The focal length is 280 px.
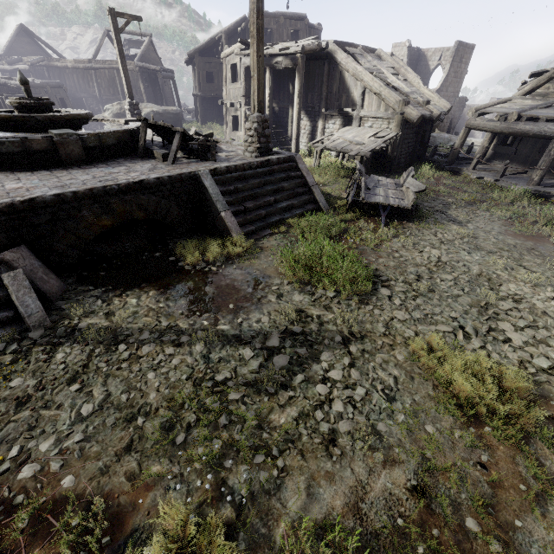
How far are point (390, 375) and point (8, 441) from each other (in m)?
4.78

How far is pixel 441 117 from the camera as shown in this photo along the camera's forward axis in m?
15.1

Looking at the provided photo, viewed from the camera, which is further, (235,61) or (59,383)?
(235,61)

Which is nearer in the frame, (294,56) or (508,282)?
(508,282)

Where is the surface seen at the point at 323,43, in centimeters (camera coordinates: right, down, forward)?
(244, -1228, 1458)

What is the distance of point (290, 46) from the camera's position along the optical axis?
45.6ft

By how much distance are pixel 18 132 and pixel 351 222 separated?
10265 mm

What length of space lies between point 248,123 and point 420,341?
818 centimetres

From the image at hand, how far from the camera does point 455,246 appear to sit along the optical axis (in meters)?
7.59

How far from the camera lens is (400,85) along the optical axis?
15.4 metres

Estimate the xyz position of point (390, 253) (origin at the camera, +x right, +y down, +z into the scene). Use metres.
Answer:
(2.93, -0.61, 7.14)

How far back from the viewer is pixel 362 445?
3174mm

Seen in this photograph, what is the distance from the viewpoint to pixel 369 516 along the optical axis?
268cm

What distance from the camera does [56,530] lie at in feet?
8.21

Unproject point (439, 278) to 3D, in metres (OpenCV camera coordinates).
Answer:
(3.64, 0.03, 6.21)

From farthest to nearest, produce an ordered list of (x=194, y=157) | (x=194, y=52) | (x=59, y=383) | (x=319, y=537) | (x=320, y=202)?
(x=194, y=52), (x=320, y=202), (x=194, y=157), (x=59, y=383), (x=319, y=537)

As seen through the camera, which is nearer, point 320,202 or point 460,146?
point 320,202

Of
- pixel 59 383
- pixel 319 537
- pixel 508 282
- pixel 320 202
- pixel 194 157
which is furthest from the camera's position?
pixel 320 202

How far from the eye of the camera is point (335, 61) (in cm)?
1502

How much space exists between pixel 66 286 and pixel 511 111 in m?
18.3

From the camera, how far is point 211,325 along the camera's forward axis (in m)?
4.74

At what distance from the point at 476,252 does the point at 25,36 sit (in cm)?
4878

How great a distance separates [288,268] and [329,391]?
2.69 metres
